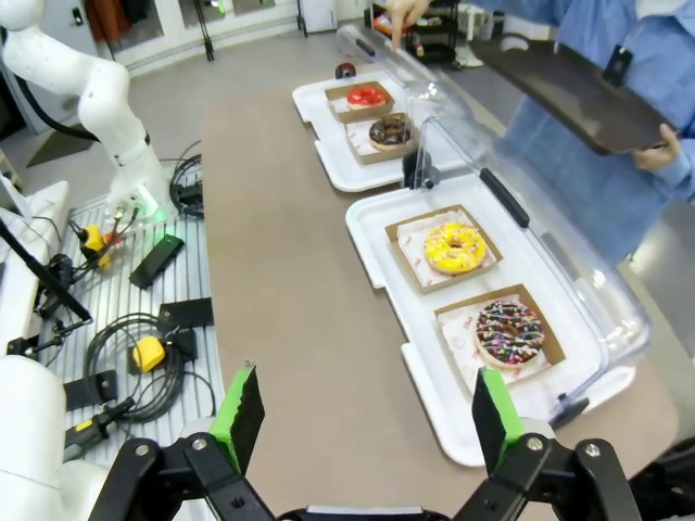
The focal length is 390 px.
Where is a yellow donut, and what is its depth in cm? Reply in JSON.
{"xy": [454, 246], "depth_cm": 59.5}
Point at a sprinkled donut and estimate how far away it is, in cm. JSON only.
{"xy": [510, 335], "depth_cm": 47.6}
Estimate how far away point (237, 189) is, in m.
0.748
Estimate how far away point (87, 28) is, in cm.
271.1
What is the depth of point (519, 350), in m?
0.462
